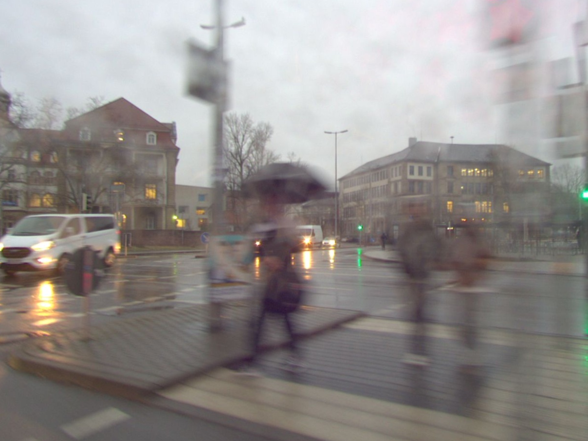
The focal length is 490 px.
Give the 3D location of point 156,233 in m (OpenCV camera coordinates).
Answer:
(-18.32, 1.73, 66.62)

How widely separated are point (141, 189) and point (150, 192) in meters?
11.8

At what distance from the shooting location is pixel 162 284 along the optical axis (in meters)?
13.5

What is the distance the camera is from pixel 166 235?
67072 millimetres

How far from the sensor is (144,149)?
7815 centimetres

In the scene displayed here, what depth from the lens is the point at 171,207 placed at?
79762 mm

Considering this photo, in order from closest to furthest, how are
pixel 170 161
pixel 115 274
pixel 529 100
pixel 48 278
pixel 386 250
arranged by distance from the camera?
pixel 529 100 < pixel 386 250 < pixel 48 278 < pixel 115 274 < pixel 170 161

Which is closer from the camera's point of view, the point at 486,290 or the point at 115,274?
the point at 486,290

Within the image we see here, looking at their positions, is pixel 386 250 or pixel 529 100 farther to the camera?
pixel 386 250

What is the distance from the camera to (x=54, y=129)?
60.6 m

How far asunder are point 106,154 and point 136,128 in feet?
51.6

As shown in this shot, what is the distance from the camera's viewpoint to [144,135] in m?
79.8

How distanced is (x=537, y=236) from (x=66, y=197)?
3070 inches

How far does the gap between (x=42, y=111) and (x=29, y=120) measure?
12.9ft

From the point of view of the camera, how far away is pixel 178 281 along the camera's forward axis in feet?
46.2

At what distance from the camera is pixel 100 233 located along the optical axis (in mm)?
18454

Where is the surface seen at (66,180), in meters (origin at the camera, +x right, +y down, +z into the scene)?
(-32.95, -5.61, 72.91)

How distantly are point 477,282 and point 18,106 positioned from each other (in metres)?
70.2

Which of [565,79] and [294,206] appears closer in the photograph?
[565,79]

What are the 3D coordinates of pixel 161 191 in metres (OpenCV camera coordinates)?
(-21.21, -4.58, 79.52)

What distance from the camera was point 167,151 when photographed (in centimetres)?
7938

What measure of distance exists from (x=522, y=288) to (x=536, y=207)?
84.0ft

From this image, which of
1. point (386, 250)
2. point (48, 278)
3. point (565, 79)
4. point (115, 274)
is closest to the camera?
point (565, 79)
